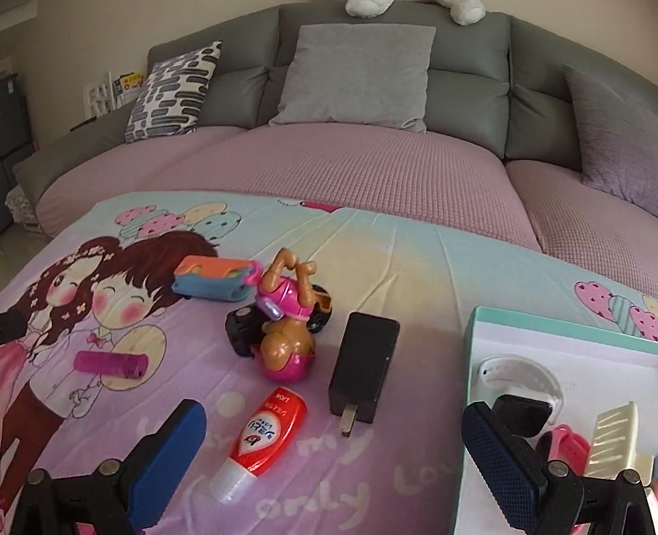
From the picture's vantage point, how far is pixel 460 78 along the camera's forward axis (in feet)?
2.349

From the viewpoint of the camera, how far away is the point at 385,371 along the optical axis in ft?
0.486

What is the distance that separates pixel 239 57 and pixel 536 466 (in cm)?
125.5

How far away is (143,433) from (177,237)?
0.735ft

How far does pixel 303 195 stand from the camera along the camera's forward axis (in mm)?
419

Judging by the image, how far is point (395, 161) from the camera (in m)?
0.495

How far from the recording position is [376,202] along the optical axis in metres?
0.391

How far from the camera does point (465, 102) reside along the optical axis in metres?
0.710

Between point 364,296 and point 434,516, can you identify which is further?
point 364,296

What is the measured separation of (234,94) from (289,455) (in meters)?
1.110

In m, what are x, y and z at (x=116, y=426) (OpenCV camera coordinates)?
(-0.146, 0.101, 0.150)

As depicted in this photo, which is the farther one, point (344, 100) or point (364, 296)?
point (344, 100)

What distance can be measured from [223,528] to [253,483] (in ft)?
0.105

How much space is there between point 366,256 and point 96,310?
0.887ft

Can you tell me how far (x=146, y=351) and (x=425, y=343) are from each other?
210mm

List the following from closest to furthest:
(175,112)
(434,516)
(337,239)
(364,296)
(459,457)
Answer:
(434,516) → (459,457) → (364,296) → (337,239) → (175,112)

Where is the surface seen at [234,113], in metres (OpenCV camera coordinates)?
(-0.326, -0.554, 0.954)

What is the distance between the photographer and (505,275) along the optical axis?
256 millimetres

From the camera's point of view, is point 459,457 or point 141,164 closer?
point 459,457

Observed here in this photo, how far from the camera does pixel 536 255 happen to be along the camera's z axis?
286 mm

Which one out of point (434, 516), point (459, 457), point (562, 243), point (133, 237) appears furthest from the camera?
point (562, 243)

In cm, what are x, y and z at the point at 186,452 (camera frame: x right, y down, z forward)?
(-4.7, 5.8, 7.8)

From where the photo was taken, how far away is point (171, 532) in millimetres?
101
